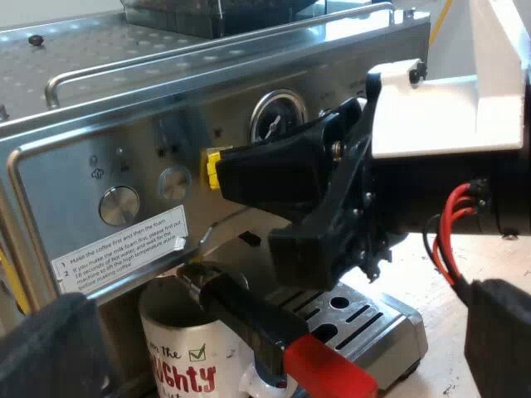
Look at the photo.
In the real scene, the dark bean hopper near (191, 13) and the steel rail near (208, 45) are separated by 8 cm, point to point.
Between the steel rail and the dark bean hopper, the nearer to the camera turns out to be the steel rail.
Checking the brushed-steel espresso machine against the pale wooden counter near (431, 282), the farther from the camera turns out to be the pale wooden counter.
